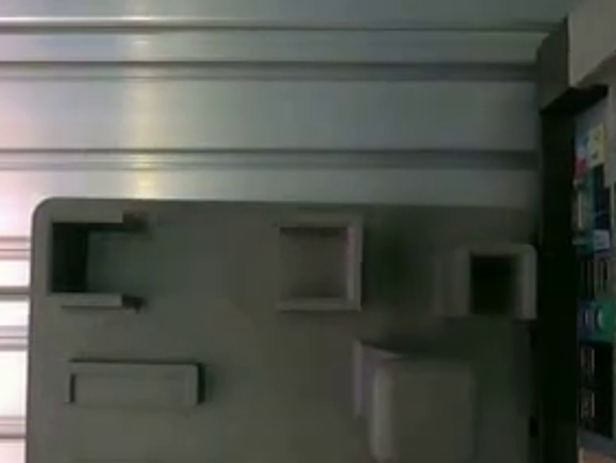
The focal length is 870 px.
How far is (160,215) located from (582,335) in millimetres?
186

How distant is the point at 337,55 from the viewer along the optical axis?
391 millimetres

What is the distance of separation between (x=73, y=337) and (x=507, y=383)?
190 mm

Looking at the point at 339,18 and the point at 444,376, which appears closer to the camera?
the point at 444,376

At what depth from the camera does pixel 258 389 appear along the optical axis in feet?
1.216

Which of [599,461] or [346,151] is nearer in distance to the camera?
[599,461]

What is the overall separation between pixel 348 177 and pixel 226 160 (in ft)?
0.180

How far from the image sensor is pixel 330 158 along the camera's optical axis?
38.8 cm

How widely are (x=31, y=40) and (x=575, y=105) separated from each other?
0.780 feet

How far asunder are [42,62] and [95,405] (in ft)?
0.506

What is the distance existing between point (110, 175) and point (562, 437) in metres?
0.226

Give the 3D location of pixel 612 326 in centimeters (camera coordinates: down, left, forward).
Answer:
(3.6, -11.6, 32.9)

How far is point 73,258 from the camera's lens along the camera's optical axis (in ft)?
1.174

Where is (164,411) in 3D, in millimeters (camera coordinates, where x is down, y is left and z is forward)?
(78, 62, 367)

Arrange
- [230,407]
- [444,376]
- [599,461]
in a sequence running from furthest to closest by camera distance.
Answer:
[230,407] > [599,461] > [444,376]

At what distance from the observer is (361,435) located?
37.1 centimetres

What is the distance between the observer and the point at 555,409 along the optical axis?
364mm

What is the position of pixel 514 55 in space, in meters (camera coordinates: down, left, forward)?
(-0.079, -0.093, 0.393)

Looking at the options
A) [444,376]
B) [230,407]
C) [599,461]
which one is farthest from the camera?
[230,407]

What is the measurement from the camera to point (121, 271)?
37.4 centimetres

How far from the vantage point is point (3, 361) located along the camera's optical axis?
375 mm

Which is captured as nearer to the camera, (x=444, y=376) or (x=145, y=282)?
(x=444, y=376)

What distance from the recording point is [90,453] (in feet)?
1.193
